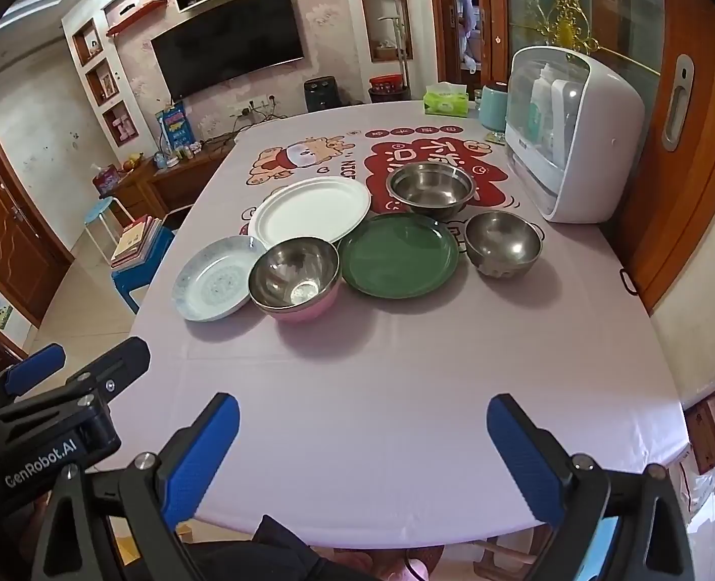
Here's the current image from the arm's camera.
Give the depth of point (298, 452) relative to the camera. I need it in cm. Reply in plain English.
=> Roughly 29.7 centimetres from the viewpoint.
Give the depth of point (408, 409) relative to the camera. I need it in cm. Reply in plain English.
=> Roughly 30.9 centimetres from the viewpoint.
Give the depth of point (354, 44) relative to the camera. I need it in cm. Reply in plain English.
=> Roughly 163.3 centimetres from the viewpoint.
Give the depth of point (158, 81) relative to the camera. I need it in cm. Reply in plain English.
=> Roughly 164.8 centimetres from the viewpoint.
